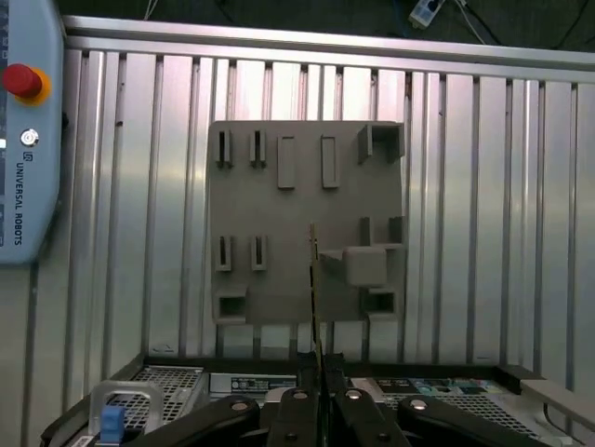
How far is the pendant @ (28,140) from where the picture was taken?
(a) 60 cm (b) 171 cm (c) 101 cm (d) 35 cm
(d)

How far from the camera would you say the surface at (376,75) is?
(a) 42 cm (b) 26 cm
(a)

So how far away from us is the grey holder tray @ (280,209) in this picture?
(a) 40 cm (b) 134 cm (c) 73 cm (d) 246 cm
(a)

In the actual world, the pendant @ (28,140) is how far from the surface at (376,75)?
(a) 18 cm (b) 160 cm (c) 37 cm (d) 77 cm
(c)

